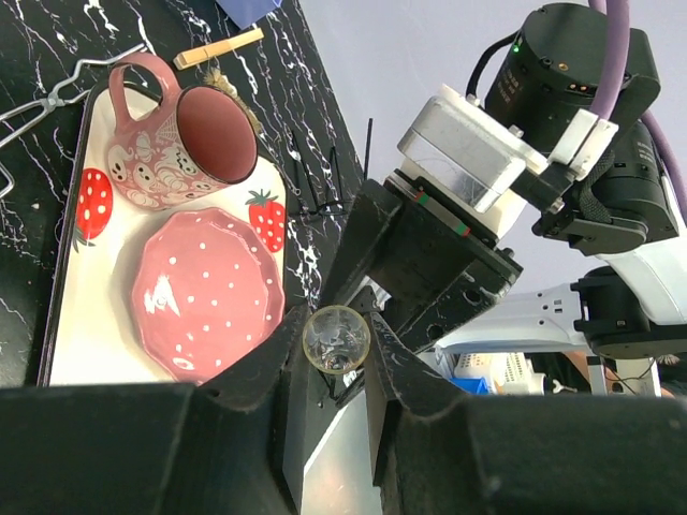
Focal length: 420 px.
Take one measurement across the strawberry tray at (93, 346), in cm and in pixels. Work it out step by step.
Physical size ≈ 24.7 cm
Opposite edges: (63, 232), (282, 269)
Size in the image = √((282 - 63)² + (269 - 232)²) = 222 px
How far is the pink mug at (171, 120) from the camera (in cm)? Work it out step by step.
Physical size ≈ 11.9 cm
Opposite edges: (149, 54), (197, 198)
Size in the image = √((197 - 149)² + (198 - 54)²) = 152 px
Distance = focal length · physical size / size in the image = 420 · 11.9 / 152 = 32.9 cm
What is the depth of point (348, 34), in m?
0.749
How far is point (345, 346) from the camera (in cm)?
12.7
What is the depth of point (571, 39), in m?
0.189
